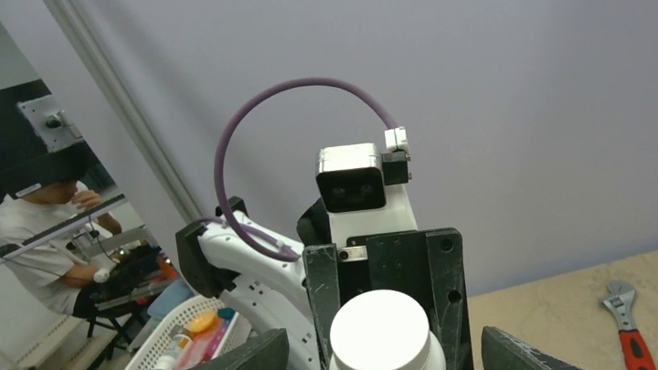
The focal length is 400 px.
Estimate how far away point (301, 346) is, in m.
0.55
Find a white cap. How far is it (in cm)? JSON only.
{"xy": [379, 329], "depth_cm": 15.2}
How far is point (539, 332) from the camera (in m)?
0.70
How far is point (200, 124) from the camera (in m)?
0.71
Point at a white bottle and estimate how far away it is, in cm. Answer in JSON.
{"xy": [387, 361], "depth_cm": 14.2}
